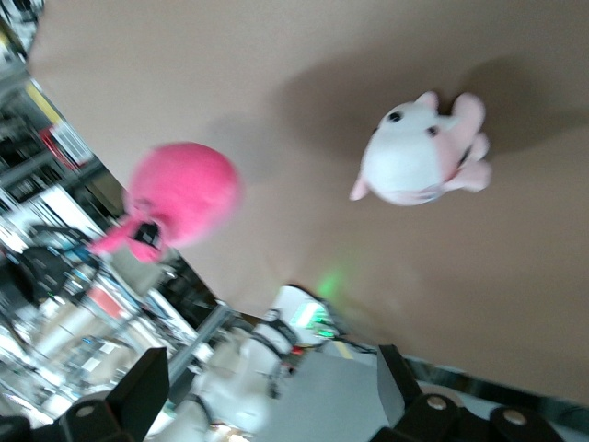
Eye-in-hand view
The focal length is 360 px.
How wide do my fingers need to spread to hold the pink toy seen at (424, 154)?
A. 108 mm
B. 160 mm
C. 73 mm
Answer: A
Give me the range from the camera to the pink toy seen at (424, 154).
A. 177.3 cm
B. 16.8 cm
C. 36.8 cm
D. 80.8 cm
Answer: C
